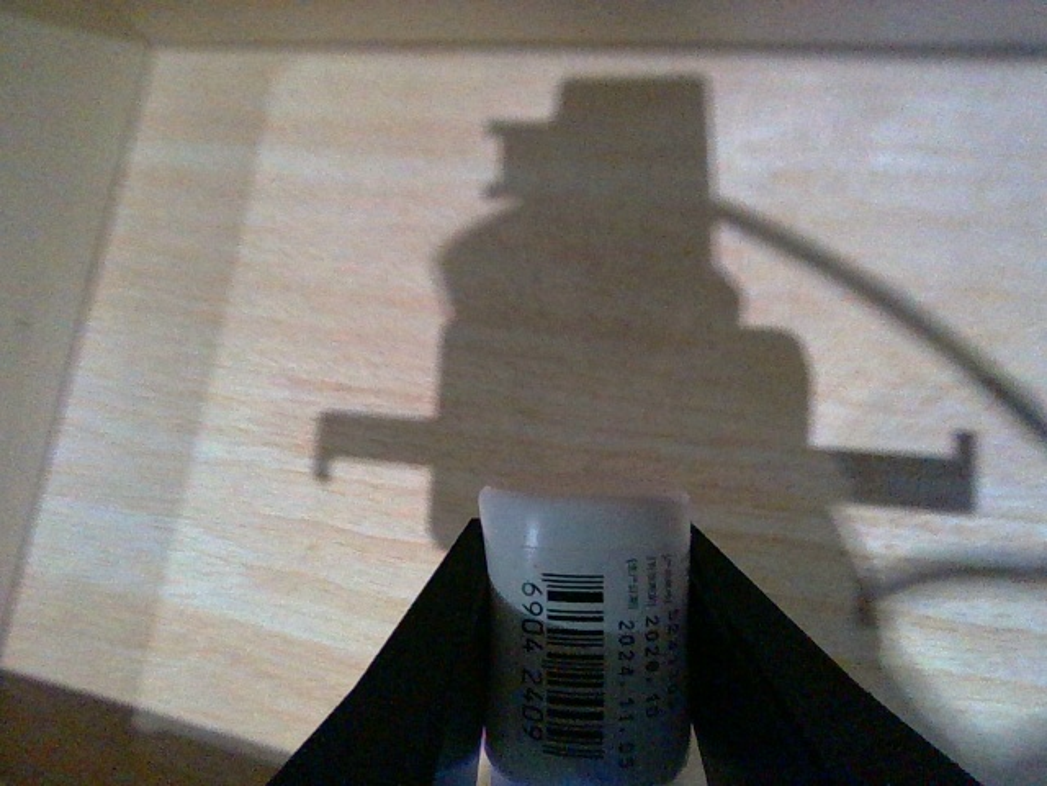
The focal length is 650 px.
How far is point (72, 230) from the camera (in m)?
0.22
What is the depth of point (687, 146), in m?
0.20
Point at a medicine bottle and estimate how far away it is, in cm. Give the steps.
Position in the image: (584, 655)
Edge pixels: (491, 636), (686, 636)
Span in pixels = 686 - 491 = 195 px
Actual span ≈ 2.5 cm
Distance = focal length * actual span / span in pixels = 650 * 2.5 / 195 = 8.3 cm
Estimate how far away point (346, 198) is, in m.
0.22
